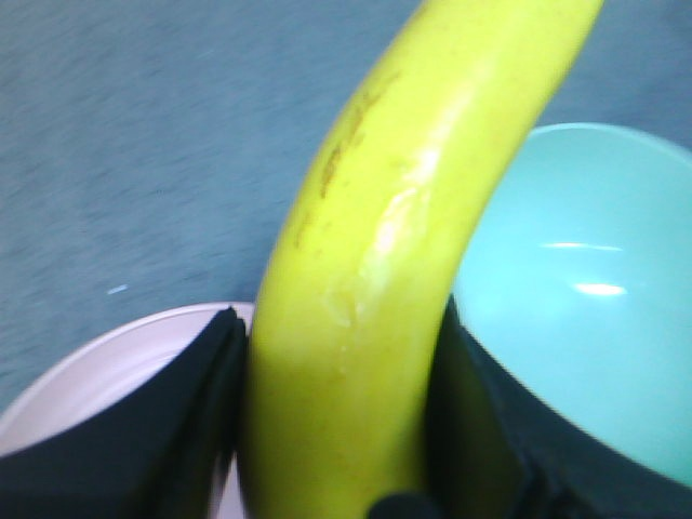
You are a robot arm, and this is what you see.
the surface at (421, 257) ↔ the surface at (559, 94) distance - 412 mm
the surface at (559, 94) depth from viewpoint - 453 mm
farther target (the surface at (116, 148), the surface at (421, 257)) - The surface at (116, 148)
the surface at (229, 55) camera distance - 387 mm
